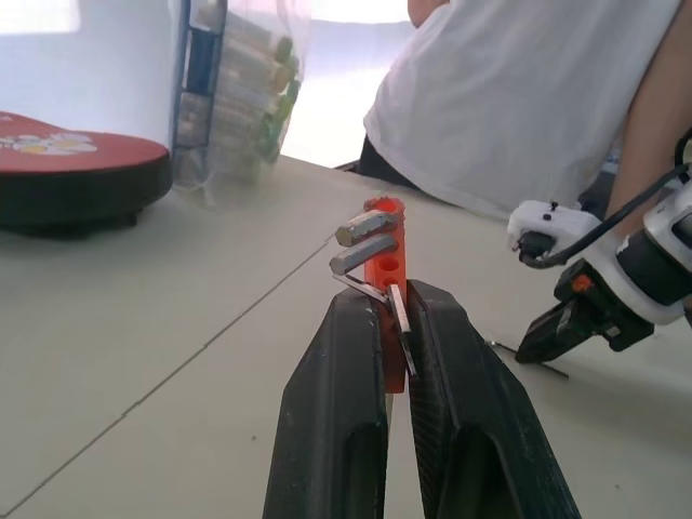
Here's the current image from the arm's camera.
Estimate the real-world distance between the spot at 652,269 and the spot at 224,85.
(A) 489 mm (B) 2279 mm (C) 1056 mm
Answer:
A
I need the actual distance from the spot at 570,330 to the spot at 655,267, not the on-screen one.
(A) 65 mm (B) 101 mm (C) 41 mm
Answer:
A
How far does the camera sit from the spot at 177,411?
(A) 449 mm (B) 256 mm
Answer:
B
